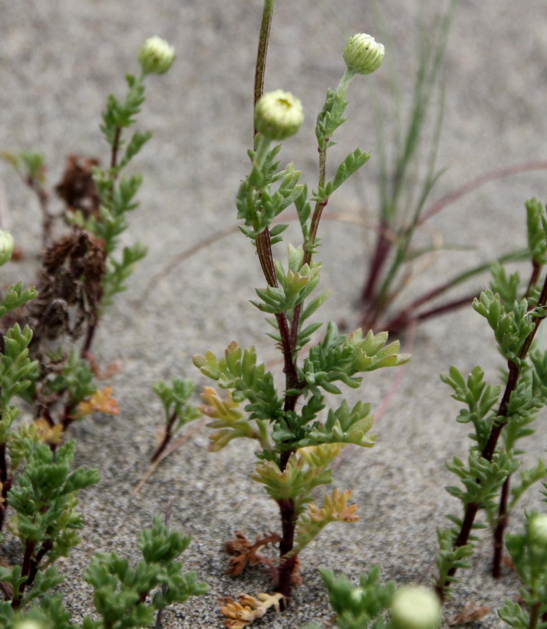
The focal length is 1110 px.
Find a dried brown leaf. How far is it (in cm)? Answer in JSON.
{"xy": [80, 185], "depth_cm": 33.5}
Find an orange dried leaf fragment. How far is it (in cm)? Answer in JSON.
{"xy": [98, 404], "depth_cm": 27.3}
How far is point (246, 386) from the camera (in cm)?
23.8
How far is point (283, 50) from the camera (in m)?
0.451
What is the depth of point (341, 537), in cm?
27.4
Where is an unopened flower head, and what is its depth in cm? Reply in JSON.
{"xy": [278, 115], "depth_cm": 21.1}
